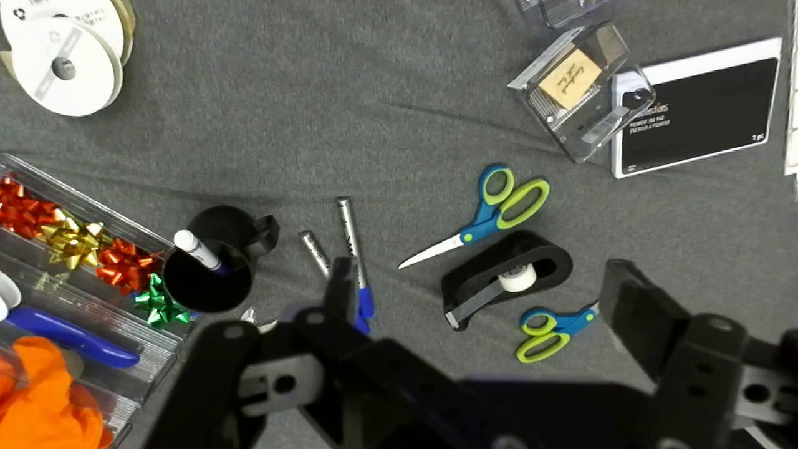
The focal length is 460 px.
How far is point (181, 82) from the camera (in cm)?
45.9
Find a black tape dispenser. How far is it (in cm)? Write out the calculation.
Position in the image: (508, 275)
Opposite edges: (443, 302), (560, 247)
Span in pixels = sqrt((560 - 443)^2 + (302 - 247)^2) = 129 px
Real span ≈ 15.4 cm
Distance from the camera = focal length * real span / span in pixels = 460 * 15.4 / 129 = 54.9 cm
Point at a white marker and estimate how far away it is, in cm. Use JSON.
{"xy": [198, 251], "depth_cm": 41.1}
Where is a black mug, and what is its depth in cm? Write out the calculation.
Position in the image: (209, 287)
Opposite edges: (188, 308), (242, 209)
Span in pixels = sqrt((242 - 188)^2 + (308 - 209)^2) = 113 px
Real span ≈ 11.7 cm
Distance from the camera = focal length * real span / span in pixels = 460 * 11.7 / 113 = 47.6 cm
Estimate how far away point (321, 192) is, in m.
0.526
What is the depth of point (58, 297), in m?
0.496
